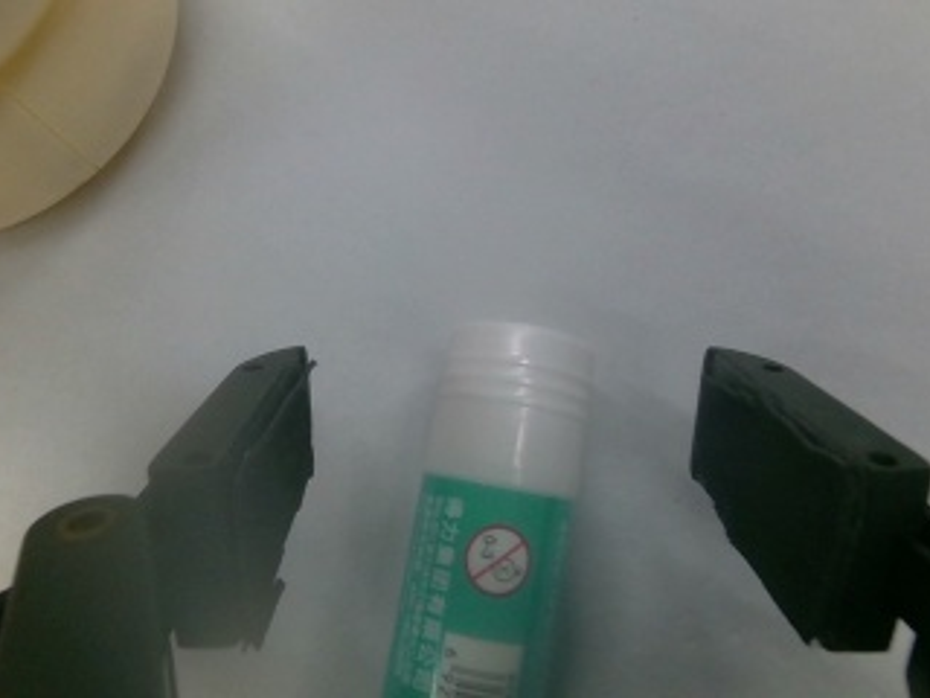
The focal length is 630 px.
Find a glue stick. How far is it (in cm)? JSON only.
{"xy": [501, 484], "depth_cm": 9.6}
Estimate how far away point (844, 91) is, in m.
0.133
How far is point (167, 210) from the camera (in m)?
0.137
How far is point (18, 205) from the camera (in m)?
0.125
